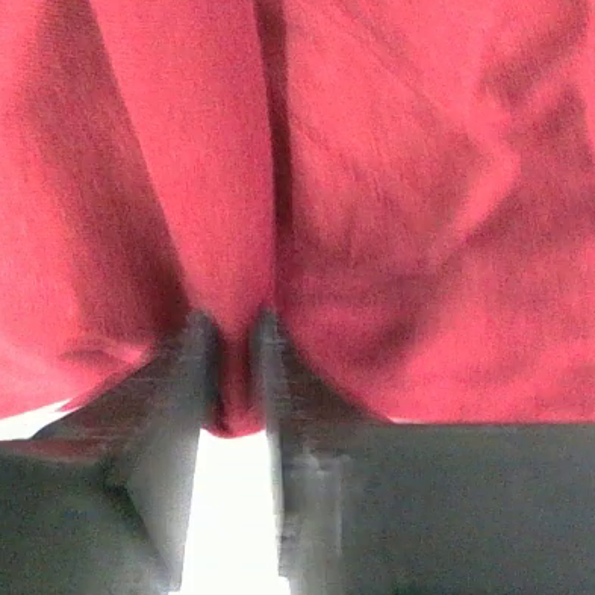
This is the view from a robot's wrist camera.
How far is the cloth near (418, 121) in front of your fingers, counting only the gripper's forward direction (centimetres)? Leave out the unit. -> 2.0
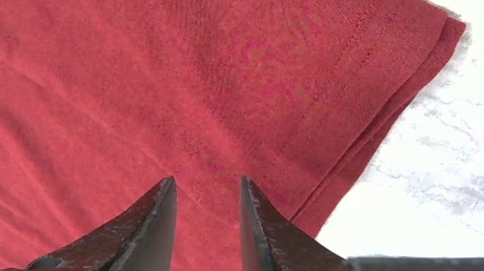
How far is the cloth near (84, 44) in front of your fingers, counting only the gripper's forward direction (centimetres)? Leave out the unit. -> 7.3
